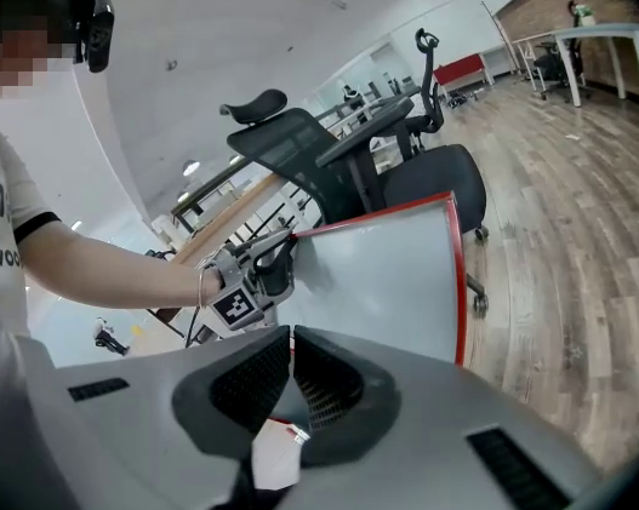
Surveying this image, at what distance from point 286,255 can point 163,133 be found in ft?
16.000

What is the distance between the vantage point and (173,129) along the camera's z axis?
2.807m

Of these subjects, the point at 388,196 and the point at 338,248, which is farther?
the point at 388,196

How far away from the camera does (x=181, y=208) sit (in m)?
1.092

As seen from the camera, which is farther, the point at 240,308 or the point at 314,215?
the point at 314,215

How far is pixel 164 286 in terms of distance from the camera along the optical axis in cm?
20.8

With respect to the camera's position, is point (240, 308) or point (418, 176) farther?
point (418, 176)

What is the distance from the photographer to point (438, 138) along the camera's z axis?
190.5 cm

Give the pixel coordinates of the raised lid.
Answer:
(393,276)

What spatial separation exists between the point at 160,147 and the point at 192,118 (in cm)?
105.7

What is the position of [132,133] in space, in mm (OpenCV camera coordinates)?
(-3434, -2228, 1904)

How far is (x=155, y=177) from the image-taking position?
3.560 metres

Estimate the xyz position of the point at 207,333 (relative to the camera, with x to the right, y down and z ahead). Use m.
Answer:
(-1.051, 0.794, 1.524)

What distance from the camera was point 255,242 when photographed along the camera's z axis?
11.47 inches

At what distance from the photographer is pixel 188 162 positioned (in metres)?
3.501

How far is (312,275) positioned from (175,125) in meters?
4.989

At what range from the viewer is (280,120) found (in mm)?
704

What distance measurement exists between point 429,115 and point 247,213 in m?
1.499
